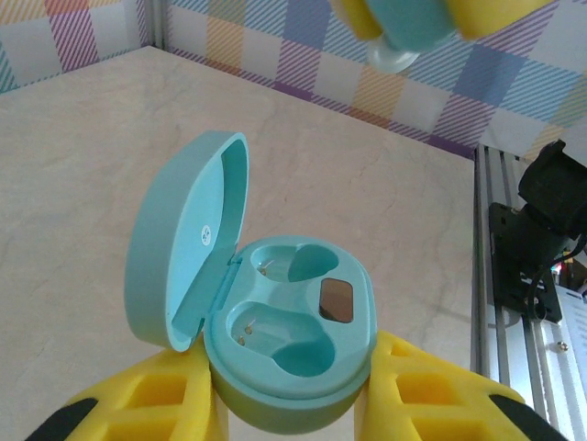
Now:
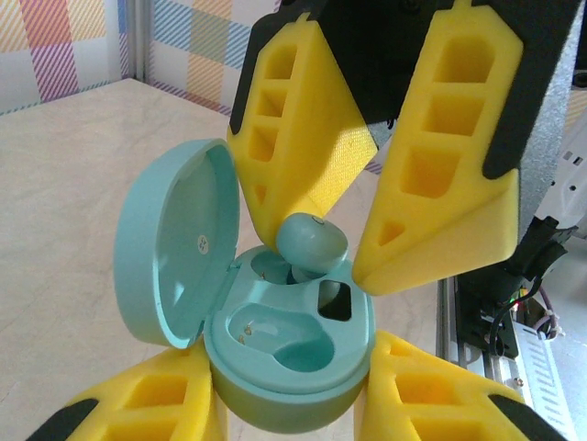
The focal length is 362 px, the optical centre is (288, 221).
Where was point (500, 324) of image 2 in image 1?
[541, 287]
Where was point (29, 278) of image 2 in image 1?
[58, 242]
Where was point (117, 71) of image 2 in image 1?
[136, 38]
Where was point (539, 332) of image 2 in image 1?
[584, 296]
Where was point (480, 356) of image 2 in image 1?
[519, 320]
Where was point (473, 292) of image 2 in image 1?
[512, 254]
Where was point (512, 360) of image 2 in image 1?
[554, 324]
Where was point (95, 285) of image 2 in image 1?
[122, 248]
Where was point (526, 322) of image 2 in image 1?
[570, 286]
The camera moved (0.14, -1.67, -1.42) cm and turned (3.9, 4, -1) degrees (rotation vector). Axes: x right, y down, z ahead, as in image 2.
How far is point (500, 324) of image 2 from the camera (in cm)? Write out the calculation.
Same point in image 1: (541, 287)
Lens distortion: small
With the camera's turn undone = (541, 287) rotated by (-3.9, -4, 1) degrees = (507, 313)
Shift in y = 313 - 324 = -11 px
Pixels from centre = 313 - 221 = 92 px
Depth = (focal length * move down - pixels from centre * move ahead) / shift = (362 * (-1.67) - 92 * (-1.42)) / (-11) = (-604.54 - (-130.64)) / (-11) = -473.9 / (-11) = 43.1 cm
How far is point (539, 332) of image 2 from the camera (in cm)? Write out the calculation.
Same point in image 1: (584, 296)
Lens distortion: small
With the camera's turn undone = (584, 296) rotated by (-3.9, -4, 1) degrees = (547, 322)
Shift in y = 322 - 332 = -10 px
Pixels from centre = 322 - 221 = 101 px
Depth = (focal length * move down - pixels from centre * move ahead) / shift = (362 * (-1.67) - 101 * (-1.42)) / (-10) = (-604.54 - (-143.42)) / (-10) = -461.12 / (-10) = 46.1 cm
